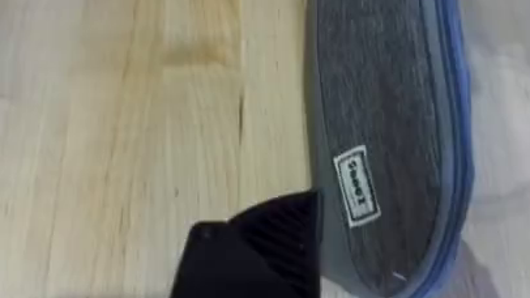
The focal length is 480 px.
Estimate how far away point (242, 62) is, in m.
0.29
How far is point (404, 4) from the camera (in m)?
0.22
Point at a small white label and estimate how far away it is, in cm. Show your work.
Location: (351, 162)
Opposite edges: (348, 150), (365, 223)
Size in pixels = √((365 − 348)² + (223 − 150)²) = 75 px
Physical size ≈ 3.9 cm
Depth = focal length × physical size ÷ size in pixels = 480 × 3.9 ÷ 75 = 25.0 cm
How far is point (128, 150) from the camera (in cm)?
26.0
